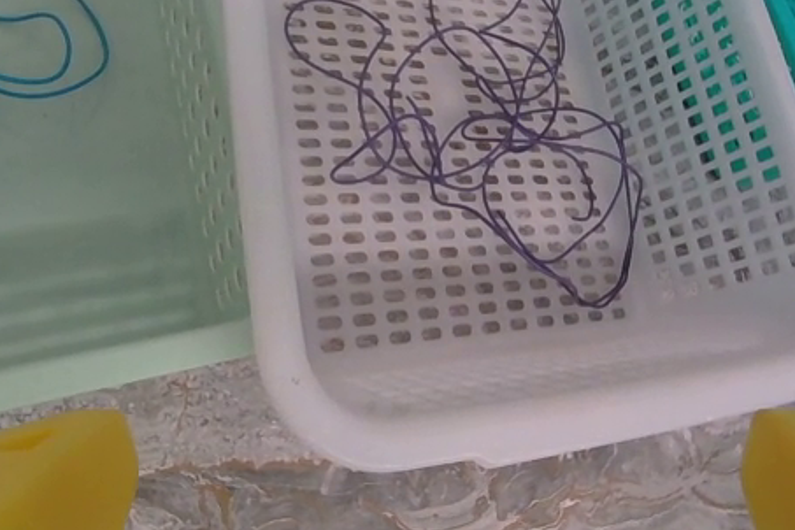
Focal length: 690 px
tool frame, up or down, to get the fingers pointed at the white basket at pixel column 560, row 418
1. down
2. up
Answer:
1. down
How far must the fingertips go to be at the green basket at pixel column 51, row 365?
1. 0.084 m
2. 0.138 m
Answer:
2. 0.138 m
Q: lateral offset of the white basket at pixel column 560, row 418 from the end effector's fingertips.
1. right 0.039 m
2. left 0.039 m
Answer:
1. right 0.039 m
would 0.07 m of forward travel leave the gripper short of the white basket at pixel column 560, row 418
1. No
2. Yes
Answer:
2. Yes
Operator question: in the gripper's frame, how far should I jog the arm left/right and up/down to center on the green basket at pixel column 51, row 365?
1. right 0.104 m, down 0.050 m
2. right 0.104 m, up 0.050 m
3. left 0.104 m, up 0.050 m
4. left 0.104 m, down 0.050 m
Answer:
4. left 0.104 m, down 0.050 m
